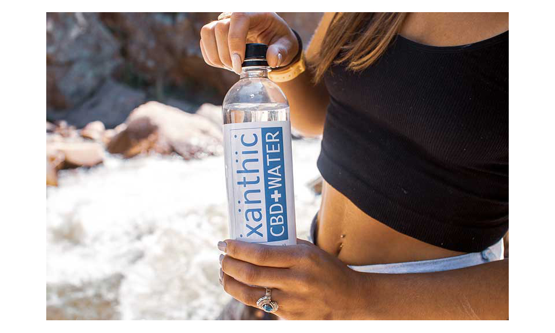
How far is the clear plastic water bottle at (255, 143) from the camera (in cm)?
86.8
